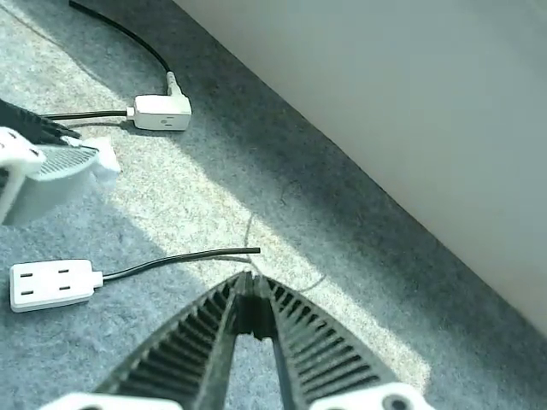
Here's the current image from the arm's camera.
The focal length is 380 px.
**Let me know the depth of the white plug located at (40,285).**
254 mm

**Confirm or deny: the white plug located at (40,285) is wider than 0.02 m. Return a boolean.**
true

